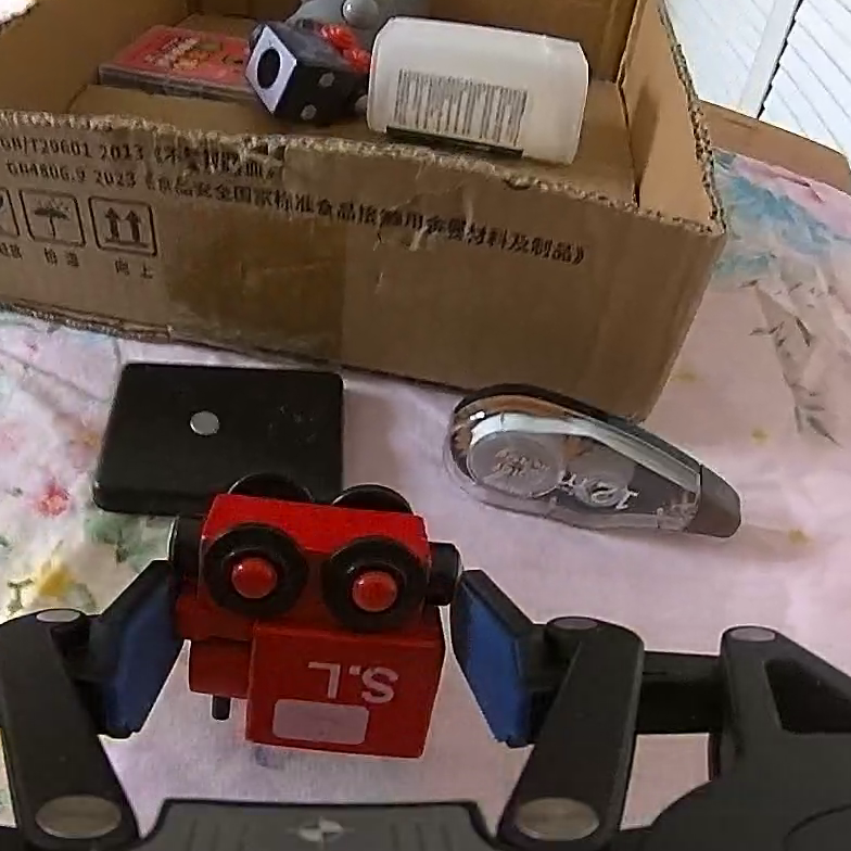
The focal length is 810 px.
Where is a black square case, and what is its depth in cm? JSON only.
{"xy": [224, 440], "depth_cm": 22.5}
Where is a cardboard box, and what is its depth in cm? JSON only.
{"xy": [327, 271], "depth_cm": 22.3}
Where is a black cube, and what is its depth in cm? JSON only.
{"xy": [300, 76], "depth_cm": 29.4}
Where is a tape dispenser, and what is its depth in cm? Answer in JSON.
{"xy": [587, 467], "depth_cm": 20.5}
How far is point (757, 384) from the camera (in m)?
0.259
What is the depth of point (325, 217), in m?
0.210
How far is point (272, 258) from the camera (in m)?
0.225
